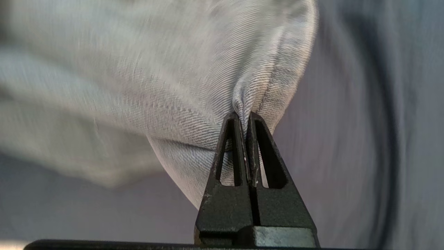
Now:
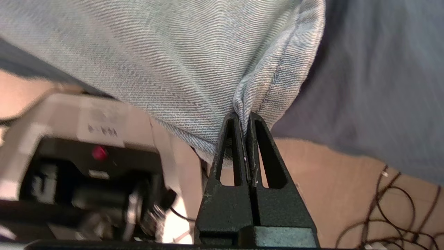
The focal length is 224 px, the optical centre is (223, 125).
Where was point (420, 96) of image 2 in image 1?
out of view
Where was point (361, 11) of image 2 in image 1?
[405, 219]
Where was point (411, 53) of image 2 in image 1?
out of view
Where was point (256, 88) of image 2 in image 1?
moved
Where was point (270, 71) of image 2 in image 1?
moved
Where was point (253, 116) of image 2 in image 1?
on the gripper
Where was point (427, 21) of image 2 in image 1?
out of view
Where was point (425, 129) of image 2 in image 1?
out of view
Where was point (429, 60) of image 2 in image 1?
out of view
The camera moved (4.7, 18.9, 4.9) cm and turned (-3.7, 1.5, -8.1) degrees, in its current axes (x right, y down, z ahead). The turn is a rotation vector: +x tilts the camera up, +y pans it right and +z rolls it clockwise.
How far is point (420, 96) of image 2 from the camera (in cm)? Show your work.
Match in image 1: out of view, so can't triangulate
Depth ~ 19.7 cm
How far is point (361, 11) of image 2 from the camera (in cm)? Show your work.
Match in image 1: (405, 219)
Lens distortion: small
With the camera's turn undone = (405, 219) rotated by (3.7, -1.5, 8.1) degrees = (377, 224)
Parallax in y = 224 - 11 = 213 px
Pixels from centre = 224 - 125 = 99 px
Depth = (focal length * move down - pixels from centre * move ahead) / parallax = (224 * 18.9 - 99 * 4.9) / 213 = (4233.6 - 485.1) / 213 = 3748.5 / 213 = 17.6 cm
